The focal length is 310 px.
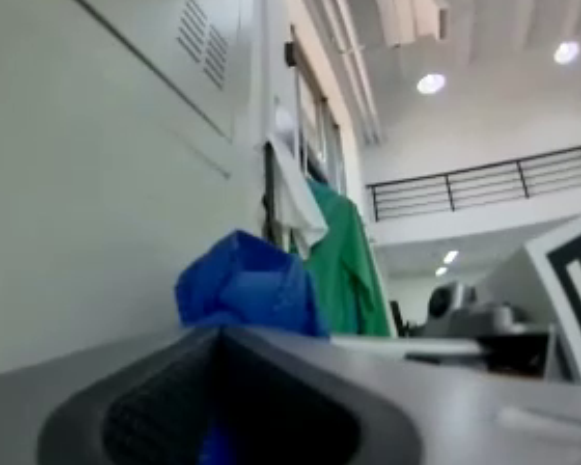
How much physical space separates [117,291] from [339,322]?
34.03 inches

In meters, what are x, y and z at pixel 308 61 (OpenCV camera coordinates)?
(0.348, -2.439, 4.156)

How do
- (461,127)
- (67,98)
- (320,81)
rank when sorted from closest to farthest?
1. (67,98)
2. (320,81)
3. (461,127)

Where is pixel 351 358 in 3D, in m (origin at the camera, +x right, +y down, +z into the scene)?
(0.018, 0.036, 0.091)

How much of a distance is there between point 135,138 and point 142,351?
0.112m

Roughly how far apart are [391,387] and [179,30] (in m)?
0.236

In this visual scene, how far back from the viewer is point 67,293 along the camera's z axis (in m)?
0.107

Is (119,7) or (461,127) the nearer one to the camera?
(119,7)

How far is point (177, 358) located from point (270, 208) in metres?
0.795

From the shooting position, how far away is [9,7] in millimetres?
71

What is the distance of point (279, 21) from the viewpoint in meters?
2.020

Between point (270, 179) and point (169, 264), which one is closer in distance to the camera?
point (169, 264)

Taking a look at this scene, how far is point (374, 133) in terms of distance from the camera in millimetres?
6174

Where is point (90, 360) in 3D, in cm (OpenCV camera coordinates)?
(-5.2, 3.8, 7.4)

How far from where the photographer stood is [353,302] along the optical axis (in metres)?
0.954

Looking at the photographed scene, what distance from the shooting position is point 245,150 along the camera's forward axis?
276 mm

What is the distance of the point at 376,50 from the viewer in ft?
15.056

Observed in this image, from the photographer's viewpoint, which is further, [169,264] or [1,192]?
[169,264]

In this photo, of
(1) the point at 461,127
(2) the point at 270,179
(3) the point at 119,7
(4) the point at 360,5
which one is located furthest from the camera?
(1) the point at 461,127

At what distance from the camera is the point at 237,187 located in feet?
0.836

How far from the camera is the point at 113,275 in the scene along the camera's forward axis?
0.130m

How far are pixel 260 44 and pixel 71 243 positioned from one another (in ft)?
6.042

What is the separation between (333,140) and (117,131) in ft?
17.762
